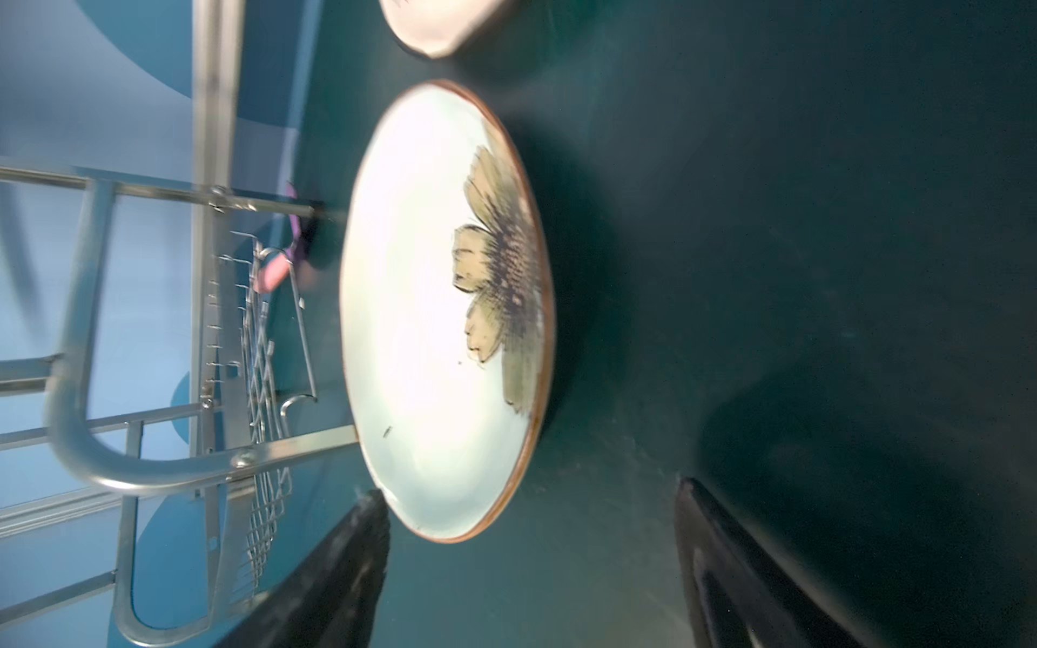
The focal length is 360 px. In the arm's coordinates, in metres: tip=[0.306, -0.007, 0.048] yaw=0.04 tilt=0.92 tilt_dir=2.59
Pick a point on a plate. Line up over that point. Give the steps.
Plate: at (444, 289)
Where the gripper would land: (609, 456)
Offset right in the image: about -0.092 m
Offset up in the image: about 0.055 m
Image right, in the arm's axes = (cos(yaw), sin(yaw)) = (cos(0.04), sin(0.04)) = (0.999, 0.040)
Image up, in the arm's axes = (-sin(yaw), cos(yaw)) = (-0.040, 0.999)
Move = offset right * image right + offset up * image up = -0.092 * (0.999, 0.040) + 0.055 * (-0.040, 0.999) = (-0.094, 0.051) m
New position = tip + move = (0.306, -0.007) + (-0.094, 0.051) = (0.212, 0.044) m
Length of the move = sqrt((-0.094)^2 + 0.051^2) = 0.107 m
Lined up before the move (within 0.02 m)? 0.107 >= 0.02, so no
